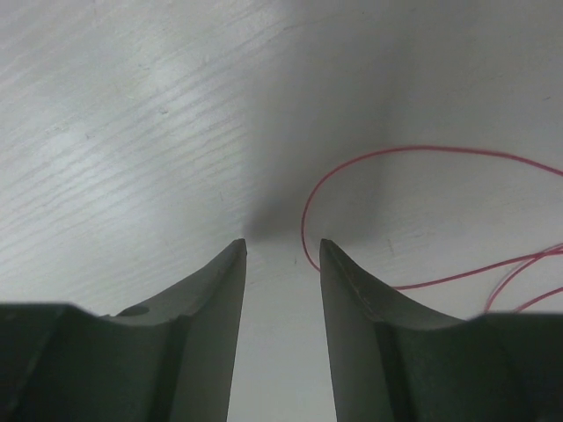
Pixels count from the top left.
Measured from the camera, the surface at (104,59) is 117 millimeters away.
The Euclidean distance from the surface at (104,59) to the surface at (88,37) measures 8 millimeters.
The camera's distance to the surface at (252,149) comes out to 130 millimeters.
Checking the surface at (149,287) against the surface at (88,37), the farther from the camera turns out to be the surface at (149,287).
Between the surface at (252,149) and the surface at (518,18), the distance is 94 millimeters.
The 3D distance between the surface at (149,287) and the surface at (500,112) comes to 170 millimeters.
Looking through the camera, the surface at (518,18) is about 102 millimeters away.
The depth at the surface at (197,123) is 127 millimeters.
